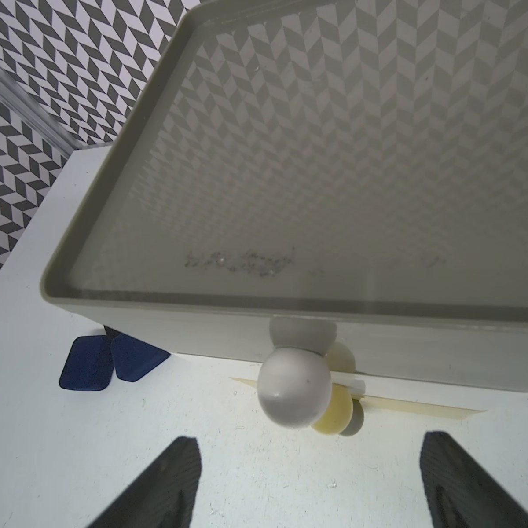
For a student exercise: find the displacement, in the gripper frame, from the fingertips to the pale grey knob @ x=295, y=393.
0.004 m to the left, then 0.007 m up, then 0.014 m forward
